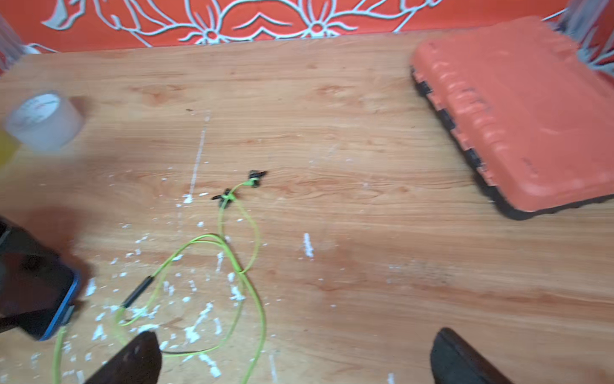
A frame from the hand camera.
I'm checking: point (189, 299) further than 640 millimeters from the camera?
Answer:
no
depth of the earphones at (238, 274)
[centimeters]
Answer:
31.9
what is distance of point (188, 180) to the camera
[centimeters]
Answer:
40.4
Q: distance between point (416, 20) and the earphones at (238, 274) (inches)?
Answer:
21.4
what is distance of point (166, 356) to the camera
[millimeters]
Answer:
281
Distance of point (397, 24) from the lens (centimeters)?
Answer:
56.2
